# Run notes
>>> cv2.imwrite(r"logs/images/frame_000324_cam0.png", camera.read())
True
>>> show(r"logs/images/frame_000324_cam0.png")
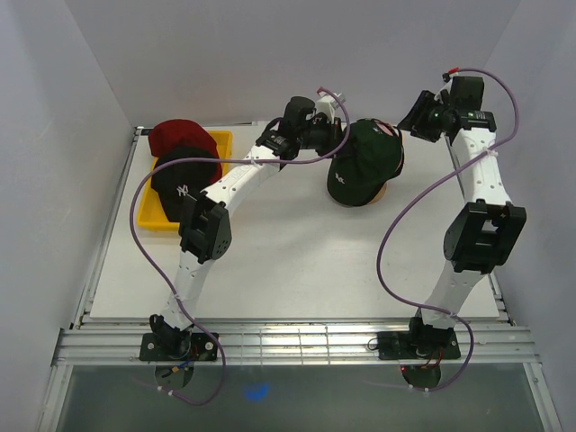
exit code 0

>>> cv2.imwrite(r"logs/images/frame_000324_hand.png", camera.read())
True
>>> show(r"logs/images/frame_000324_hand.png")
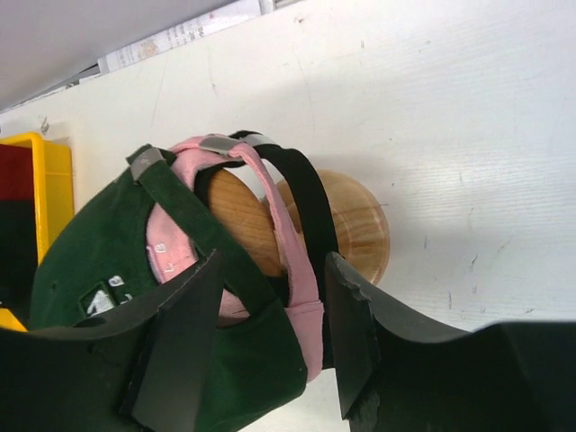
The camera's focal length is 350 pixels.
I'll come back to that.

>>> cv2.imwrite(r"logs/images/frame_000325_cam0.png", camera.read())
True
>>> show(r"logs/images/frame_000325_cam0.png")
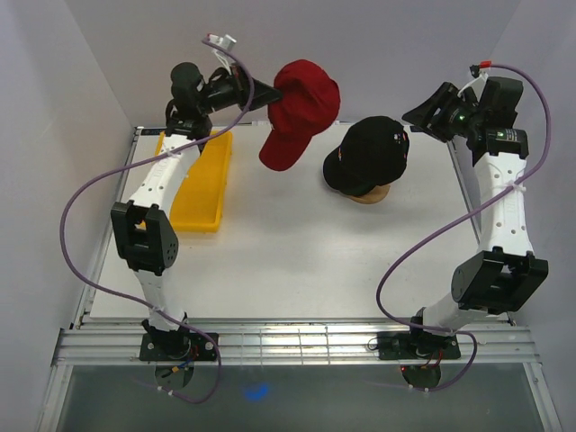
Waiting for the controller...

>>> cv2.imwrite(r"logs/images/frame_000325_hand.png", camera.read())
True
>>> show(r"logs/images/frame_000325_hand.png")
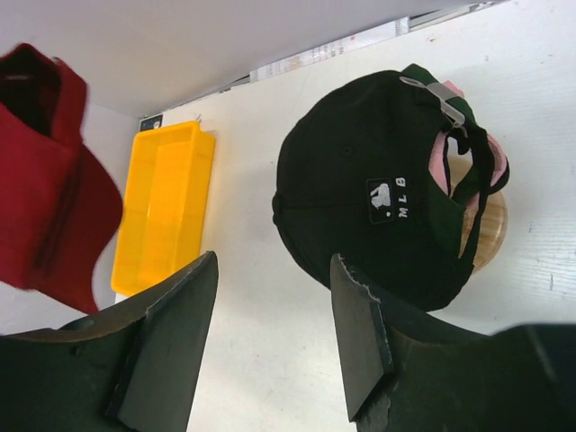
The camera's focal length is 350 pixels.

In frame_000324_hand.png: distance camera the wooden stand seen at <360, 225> 35.3cm
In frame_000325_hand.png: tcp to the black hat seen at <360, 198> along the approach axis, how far 7.7cm
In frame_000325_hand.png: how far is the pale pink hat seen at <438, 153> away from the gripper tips 14.3cm
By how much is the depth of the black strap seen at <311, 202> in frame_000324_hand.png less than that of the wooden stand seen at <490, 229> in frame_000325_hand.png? 19.3cm
